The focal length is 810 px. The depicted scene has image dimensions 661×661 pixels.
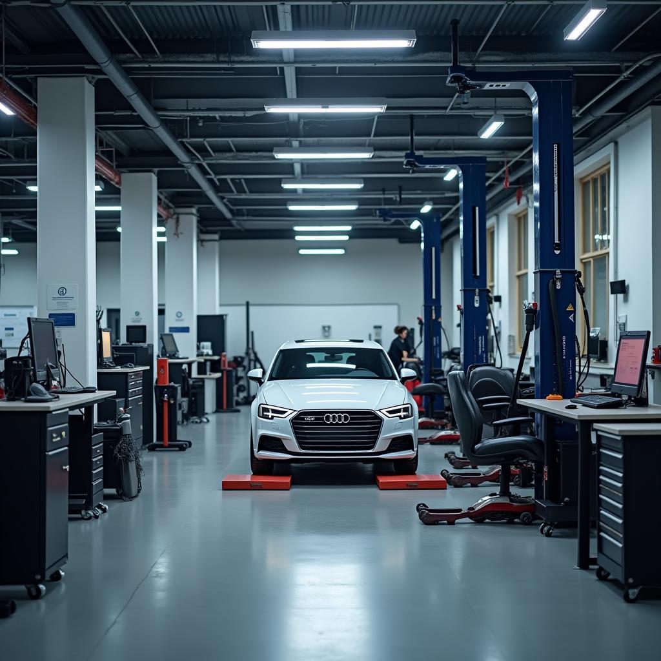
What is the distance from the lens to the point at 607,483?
160 inches

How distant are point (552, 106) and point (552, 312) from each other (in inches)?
61.2

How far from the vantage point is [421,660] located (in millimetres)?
3051

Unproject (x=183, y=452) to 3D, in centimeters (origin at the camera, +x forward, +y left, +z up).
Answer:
(966, 176, -146)

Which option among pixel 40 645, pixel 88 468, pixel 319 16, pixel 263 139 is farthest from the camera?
pixel 263 139

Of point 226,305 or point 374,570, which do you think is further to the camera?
point 226,305

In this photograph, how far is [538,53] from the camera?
8.05 meters

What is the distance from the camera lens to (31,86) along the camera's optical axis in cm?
913

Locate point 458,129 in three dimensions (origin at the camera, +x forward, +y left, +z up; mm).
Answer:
(11031, -1750, 2746)

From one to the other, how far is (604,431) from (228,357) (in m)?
15.6

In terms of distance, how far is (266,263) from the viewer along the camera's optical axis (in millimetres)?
19984

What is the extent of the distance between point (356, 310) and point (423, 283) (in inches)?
240

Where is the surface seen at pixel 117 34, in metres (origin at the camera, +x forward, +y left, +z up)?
(7.99, 2.11, 2.93)

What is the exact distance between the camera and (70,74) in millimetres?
8148

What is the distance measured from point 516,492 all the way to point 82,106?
5629 millimetres

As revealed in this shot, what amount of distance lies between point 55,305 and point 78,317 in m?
0.27

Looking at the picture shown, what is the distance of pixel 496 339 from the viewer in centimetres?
909

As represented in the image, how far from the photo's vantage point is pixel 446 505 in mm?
6273

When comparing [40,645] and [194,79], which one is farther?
[194,79]

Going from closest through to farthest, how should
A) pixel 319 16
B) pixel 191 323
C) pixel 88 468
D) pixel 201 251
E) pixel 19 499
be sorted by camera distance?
1. pixel 19 499
2. pixel 88 468
3. pixel 319 16
4. pixel 191 323
5. pixel 201 251

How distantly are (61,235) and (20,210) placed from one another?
9074 millimetres

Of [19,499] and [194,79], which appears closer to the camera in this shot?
[19,499]

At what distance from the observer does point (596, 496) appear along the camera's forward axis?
4285 millimetres
